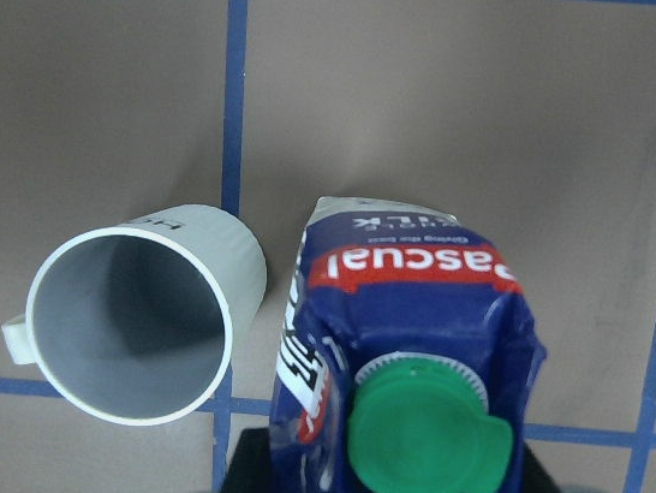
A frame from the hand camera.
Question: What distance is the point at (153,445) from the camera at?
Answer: Measured from the camera, the point at (153,445) is 34.0 centimeters away.

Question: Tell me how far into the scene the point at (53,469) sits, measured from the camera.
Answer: The camera sees the point at (53,469) at a depth of 34.8 centimeters.

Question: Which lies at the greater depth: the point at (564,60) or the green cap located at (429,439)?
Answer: Of the point at (564,60) and the green cap located at (429,439), the more distant from the viewpoint is the point at (564,60).

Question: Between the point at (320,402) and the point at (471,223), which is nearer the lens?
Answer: In this photo, of the point at (471,223) and the point at (320,402), the one closer to the camera is the point at (320,402).

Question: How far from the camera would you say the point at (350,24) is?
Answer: The point at (350,24) is at a depth of 28.2 centimeters.

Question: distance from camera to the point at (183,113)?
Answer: The range from the camera to the point at (183,113) is 29.7 centimeters.

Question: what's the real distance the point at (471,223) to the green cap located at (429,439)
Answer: The distance from the point at (471,223) to the green cap located at (429,439) is 19.9 centimeters.

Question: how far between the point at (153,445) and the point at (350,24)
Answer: Between the point at (153,445) and the point at (350,24), the distance is 26.8 centimeters.

